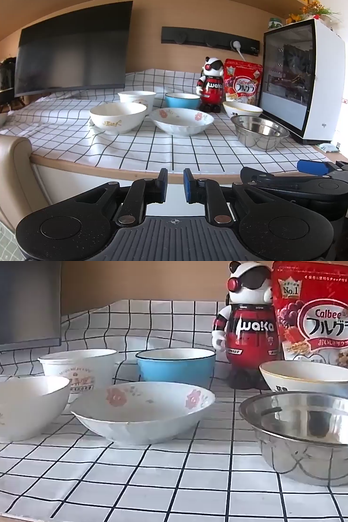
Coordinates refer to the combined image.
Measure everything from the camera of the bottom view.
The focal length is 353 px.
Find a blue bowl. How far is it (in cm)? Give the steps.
Location: (175, 367)
Edges: (136, 360), (213, 369)
Span in pixels = sqrt((213 - 136)^2 + (369 - 360)^2) = 78 px
Physical span: about 13.2 cm
Depth = focal length * physical span / span in pixels = 353 * 13.2 / 78 = 59.7 cm
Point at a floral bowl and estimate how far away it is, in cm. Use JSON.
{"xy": [142, 411], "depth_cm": 51.9}
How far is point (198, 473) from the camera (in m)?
0.352
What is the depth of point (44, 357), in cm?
61.4
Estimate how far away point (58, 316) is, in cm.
65.5
